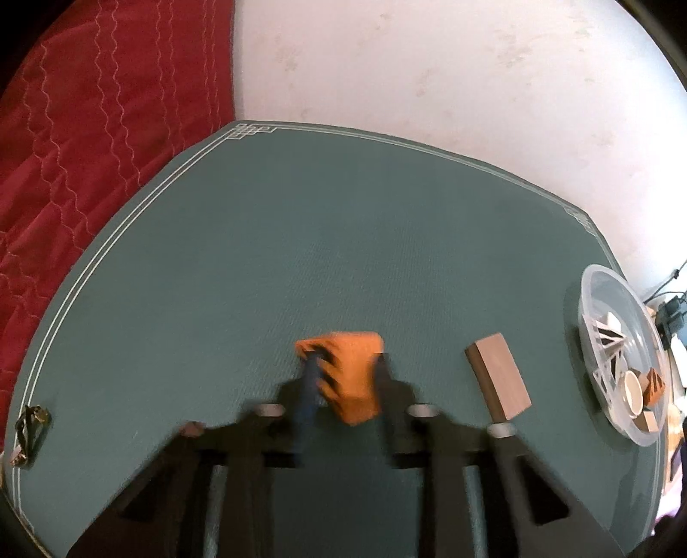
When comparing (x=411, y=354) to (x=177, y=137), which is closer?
(x=411, y=354)

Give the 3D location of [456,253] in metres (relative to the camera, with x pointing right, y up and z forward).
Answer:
(0.106, 0.035, 0.229)

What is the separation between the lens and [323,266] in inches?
7.99

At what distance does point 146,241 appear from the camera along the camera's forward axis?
0.669 feet

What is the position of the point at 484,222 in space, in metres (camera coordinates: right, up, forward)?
(0.165, 0.079, 0.269)

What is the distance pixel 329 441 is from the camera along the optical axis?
128mm

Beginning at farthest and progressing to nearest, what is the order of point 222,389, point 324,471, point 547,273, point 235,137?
point 235,137, point 547,273, point 222,389, point 324,471

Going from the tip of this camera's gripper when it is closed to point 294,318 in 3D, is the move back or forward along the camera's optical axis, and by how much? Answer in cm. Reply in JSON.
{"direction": "forward", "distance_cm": 4.3}

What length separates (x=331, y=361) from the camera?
115 millimetres

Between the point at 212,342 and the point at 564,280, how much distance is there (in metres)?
0.357

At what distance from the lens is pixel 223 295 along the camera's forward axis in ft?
0.583

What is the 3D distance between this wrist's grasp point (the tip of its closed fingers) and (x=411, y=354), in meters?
0.057

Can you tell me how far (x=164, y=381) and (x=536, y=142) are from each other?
0.616 meters

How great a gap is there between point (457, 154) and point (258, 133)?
34.0cm

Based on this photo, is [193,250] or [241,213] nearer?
[193,250]

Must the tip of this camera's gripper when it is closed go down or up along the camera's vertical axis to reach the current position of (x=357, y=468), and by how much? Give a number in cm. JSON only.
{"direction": "down", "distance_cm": 6.1}

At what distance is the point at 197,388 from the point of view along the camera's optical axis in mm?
135

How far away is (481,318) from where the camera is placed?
188 mm

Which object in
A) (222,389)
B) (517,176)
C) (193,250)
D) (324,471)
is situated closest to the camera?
(324,471)

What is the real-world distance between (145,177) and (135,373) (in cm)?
27.7

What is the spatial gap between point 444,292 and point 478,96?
390mm

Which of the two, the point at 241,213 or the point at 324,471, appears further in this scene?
the point at 241,213

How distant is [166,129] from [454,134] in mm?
475

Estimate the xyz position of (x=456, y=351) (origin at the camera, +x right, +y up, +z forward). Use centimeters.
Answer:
(7.8, -4.2, 16.9)

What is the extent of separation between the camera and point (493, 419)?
0.139 meters

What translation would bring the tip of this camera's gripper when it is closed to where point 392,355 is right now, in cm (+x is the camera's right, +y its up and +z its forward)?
(3.2, -0.6, 3.4)

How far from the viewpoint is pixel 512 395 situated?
137 mm
